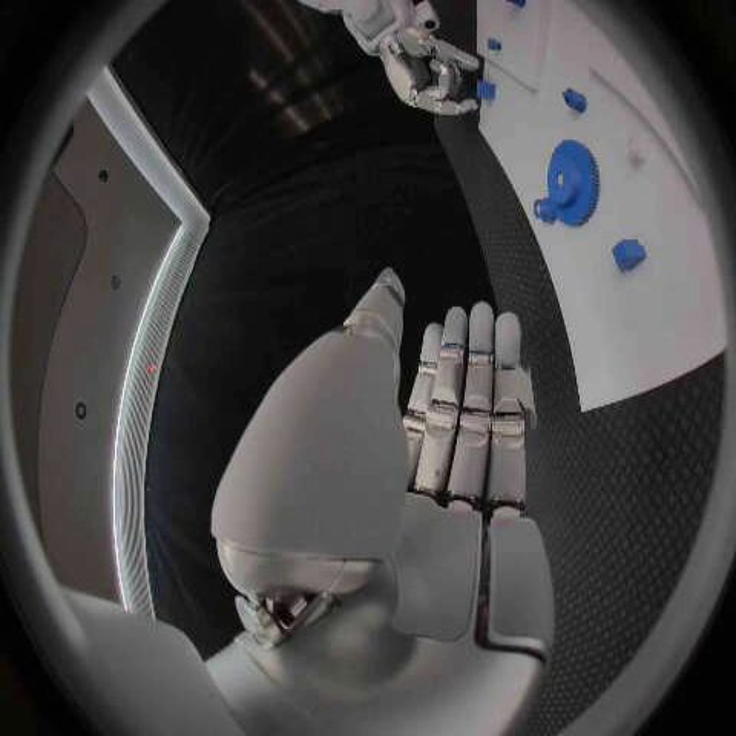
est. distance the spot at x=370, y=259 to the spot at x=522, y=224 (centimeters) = 64.8
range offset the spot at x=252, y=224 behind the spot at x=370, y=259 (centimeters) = 34.8
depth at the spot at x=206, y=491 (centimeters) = 64.5
